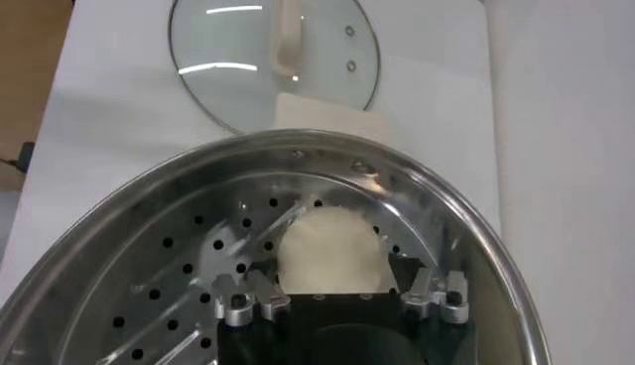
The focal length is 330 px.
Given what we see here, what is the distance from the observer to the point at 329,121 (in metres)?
0.240

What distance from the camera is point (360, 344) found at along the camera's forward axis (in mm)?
131

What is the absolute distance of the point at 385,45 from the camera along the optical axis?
0.495 m

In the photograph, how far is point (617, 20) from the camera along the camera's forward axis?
1.247 feet

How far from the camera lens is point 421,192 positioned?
0.240m

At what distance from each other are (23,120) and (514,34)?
1.239 meters

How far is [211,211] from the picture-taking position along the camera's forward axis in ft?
0.807

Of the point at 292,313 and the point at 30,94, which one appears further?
the point at 30,94

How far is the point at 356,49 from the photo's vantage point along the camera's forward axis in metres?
0.478

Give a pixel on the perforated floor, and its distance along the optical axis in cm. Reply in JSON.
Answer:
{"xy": [159, 287], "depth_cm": 23.6}

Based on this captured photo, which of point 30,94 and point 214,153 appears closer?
point 214,153

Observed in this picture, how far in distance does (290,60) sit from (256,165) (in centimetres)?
22.6

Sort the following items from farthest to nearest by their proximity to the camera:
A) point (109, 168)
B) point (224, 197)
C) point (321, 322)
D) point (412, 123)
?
1. point (412, 123)
2. point (109, 168)
3. point (224, 197)
4. point (321, 322)

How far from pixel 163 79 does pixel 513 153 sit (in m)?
0.499

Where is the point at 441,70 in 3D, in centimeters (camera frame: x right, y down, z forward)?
(19.0, -18.5, 51.1)

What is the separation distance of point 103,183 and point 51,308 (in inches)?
7.79

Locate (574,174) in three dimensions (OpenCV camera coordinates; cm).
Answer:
(31.8, -1.8, 40.3)

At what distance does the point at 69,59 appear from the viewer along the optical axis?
0.374m
